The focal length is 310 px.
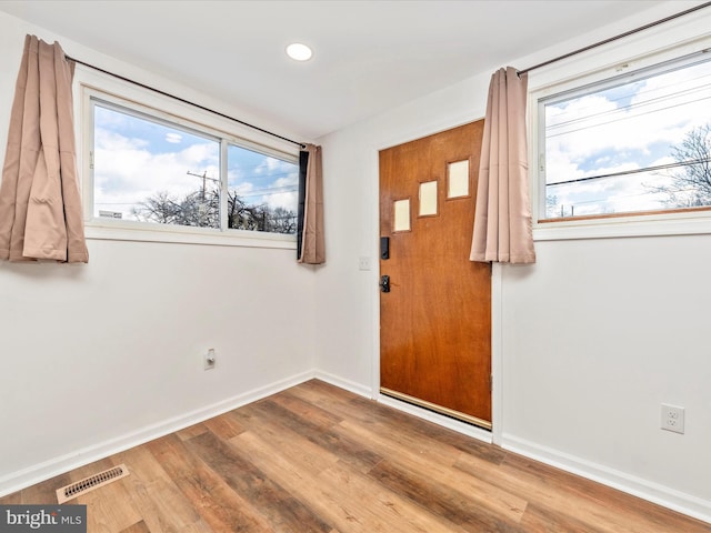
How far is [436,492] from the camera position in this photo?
1.56m

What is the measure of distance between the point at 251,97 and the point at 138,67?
2.28 feet

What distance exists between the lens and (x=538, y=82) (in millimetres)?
1835

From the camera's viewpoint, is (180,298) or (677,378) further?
(180,298)

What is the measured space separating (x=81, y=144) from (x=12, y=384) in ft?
4.34

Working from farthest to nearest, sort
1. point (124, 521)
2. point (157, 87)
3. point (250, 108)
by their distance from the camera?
1. point (250, 108)
2. point (157, 87)
3. point (124, 521)

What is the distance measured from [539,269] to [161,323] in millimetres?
2417

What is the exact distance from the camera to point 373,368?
2637 millimetres

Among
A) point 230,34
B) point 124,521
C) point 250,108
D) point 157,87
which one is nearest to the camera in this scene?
point 124,521

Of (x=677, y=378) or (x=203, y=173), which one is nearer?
(x=677, y=378)

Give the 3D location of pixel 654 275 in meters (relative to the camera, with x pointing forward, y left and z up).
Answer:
(1.51, -1.45, -0.05)

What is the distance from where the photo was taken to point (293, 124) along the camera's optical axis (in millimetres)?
2773

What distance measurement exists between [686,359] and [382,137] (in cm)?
227

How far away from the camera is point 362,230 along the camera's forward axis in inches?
107

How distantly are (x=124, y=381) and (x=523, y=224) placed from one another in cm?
257

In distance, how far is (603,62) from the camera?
164 cm

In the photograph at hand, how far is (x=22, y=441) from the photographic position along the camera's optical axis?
63.1 inches

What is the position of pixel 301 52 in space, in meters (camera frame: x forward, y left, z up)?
(1.85, 0.32, 1.26)

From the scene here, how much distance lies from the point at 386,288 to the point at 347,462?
126 cm

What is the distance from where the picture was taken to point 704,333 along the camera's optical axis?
141cm

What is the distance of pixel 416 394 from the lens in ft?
7.84

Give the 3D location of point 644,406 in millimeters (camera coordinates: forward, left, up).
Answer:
(1540, -1423, -691)
